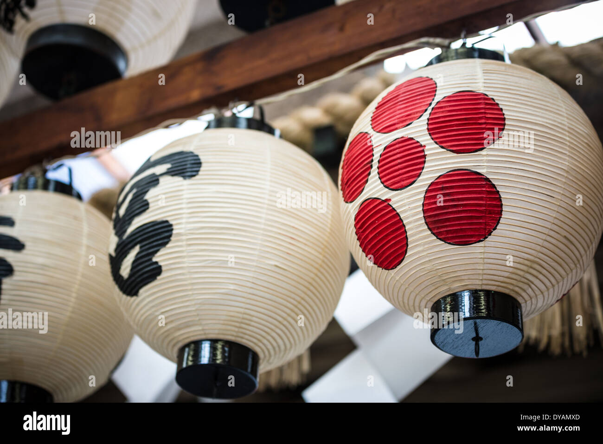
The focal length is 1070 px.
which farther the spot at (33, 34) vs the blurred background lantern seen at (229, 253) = the spot at (33, 34)
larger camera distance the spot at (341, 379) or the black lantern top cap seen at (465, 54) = the spot at (341, 379)
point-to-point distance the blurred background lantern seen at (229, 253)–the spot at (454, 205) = 0.29 m
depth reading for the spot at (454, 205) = 1.14 m
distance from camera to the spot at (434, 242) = 1.16 m
